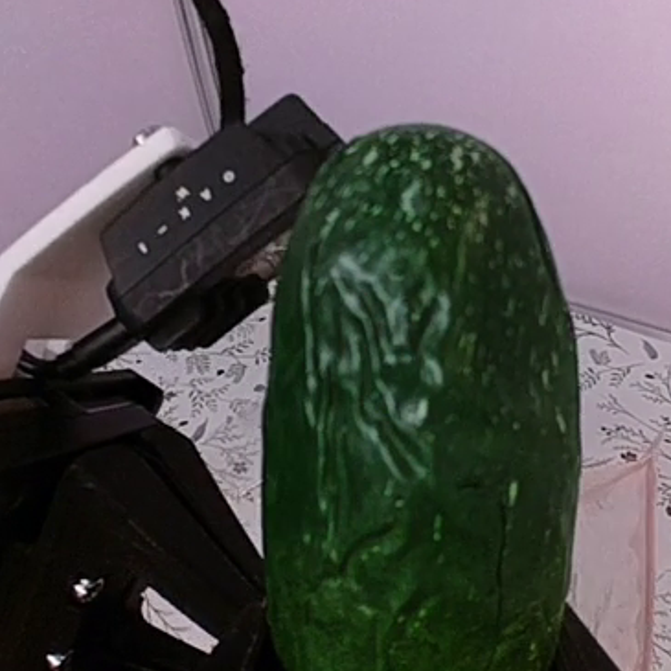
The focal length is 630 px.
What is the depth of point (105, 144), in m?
0.687
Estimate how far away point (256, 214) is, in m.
0.105
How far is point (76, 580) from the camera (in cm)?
10.3
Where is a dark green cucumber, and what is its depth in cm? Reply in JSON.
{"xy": [423, 434], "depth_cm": 6.1}
